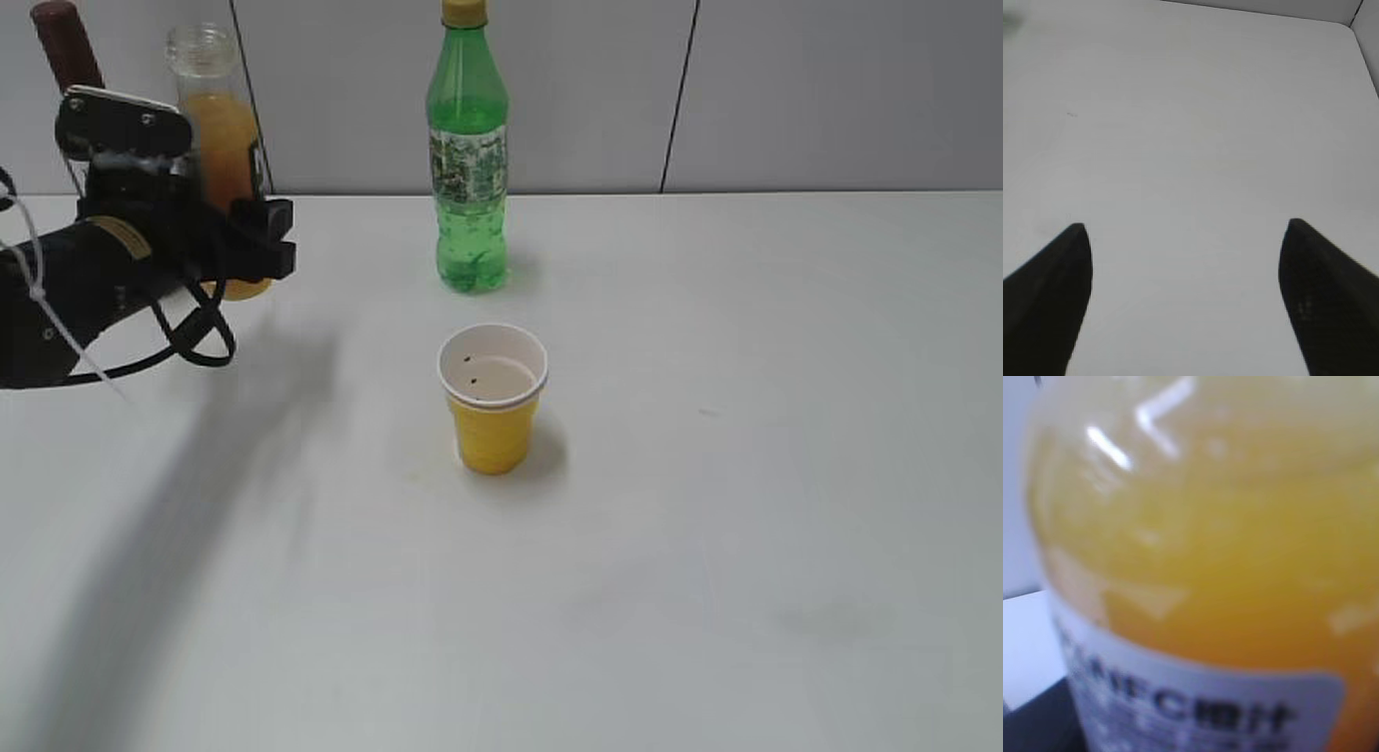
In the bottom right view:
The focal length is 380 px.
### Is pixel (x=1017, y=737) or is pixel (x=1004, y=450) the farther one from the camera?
pixel (x=1004, y=450)

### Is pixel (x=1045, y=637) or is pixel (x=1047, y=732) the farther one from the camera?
pixel (x=1045, y=637)

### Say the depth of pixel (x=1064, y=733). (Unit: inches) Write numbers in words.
three inches

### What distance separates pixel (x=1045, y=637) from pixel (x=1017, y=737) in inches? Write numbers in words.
nine inches

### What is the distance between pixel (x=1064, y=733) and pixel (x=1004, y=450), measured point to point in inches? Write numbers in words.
ten inches

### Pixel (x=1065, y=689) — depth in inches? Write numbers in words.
three inches

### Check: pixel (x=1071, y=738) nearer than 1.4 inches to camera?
no

